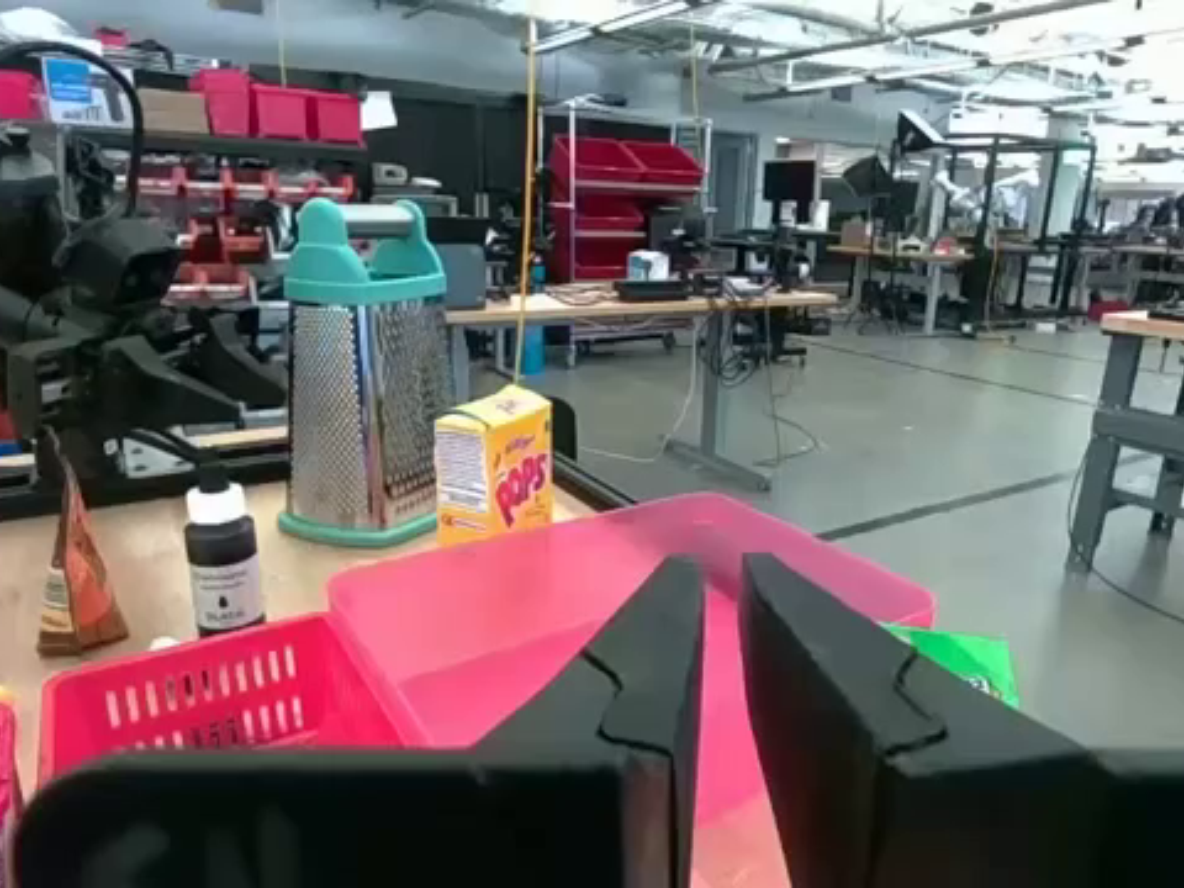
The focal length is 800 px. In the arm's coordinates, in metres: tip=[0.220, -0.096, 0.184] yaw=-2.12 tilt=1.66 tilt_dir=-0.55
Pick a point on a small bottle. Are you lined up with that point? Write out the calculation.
Small bottle: pixel (220, 531)
Going straight down, the gripper lands: below the image
Offset right in the image ≈ -0.225 m
Offset up in the image ≈ 0.289 m
Image right, in the arm's axes = (cos(yaw), sin(yaw)) = (cos(-2.12), sin(-2.12)) = (-0.522, -0.853)
Image up, in the arm's axes = (-sin(yaw), cos(yaw)) = (0.853, -0.522)
Move = offset right × image right + offset up × image up = -0.225 × (-0.522, -0.853) + 0.289 × (0.853, -0.522) = (0.364, 0.041) m
Target = tip + move = (0.220, -0.096) + (0.364, 0.041) = (0.584, -0.055) m
Distance to move = √(0.364² + 0.041²) = 0.366 m
Lined up (within 0.02 m)? 0.366 ≥ 0.02, so no
